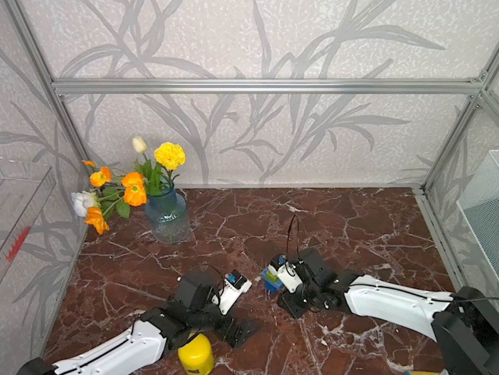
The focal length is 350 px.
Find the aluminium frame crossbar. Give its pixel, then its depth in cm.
(446, 86), 95.4 cm
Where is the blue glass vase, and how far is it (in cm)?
(168, 219), 99.4 cm
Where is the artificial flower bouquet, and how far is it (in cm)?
(156, 176), 98.3 cm
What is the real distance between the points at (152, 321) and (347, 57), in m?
0.812
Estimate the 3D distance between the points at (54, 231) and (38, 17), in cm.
55.8
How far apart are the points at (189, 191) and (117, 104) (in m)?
0.359
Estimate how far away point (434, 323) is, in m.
0.474
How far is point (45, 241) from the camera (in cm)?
97.9
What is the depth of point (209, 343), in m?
0.782
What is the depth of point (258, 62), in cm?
93.7
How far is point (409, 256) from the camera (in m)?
1.051
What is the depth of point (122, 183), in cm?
71.2
